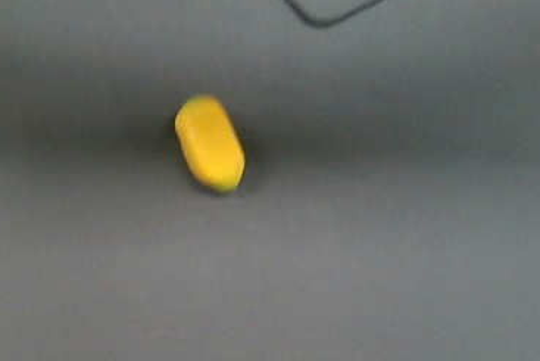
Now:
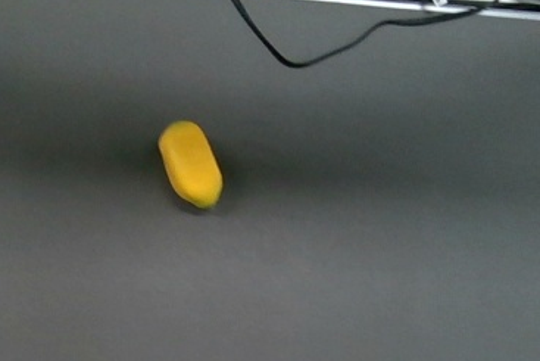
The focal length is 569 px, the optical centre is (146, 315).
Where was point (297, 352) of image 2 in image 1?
[325, 338]
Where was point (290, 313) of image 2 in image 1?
[317, 297]
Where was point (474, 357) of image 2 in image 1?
[508, 335]
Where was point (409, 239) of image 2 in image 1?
[443, 213]
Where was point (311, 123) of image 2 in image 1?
[338, 89]
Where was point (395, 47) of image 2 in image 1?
out of view
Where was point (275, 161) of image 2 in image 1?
[300, 134]
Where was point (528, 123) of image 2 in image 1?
out of view
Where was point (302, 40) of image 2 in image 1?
out of view
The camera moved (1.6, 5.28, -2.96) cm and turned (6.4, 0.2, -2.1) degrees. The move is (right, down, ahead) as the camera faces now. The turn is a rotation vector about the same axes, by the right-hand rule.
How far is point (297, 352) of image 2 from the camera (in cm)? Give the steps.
Same point in image 1: (325, 338)
Lens distortion: small
Without the rotation = (325, 338) rotated by (-6.4, -0.2, 2.1) degrees = (323, 409)
Parallax in y = 409 − 352 = 57 px
Pixels from centre = 409 − 315 = 94 px
Depth = (focal length × move down − pixels from centre × move ahead) / parallax = (569 × 5.28 − 94 × (-2.96)) / 57 = (3004.32 − (-278.24)) / 57 = 3282.56 / 57 = 57.6 cm
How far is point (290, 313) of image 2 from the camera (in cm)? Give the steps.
Same point in image 1: (317, 297)
Lens distortion: small
Without the rotation = (317, 297) rotated by (-6.4, -0.2, 2.1) degrees = (315, 367)
Parallax in y = 367 − 313 = 54 px
Pixels from centre = 367 − 315 = 52 px
Depth = (focal length × move down − pixels from centre × move ahead) / parallax = (569 × 5.28 − 52 × (-2.96)) / 54 = (3004.32 − (-153.92)) / 54 = 3158.24 / 54 = 58.5 cm
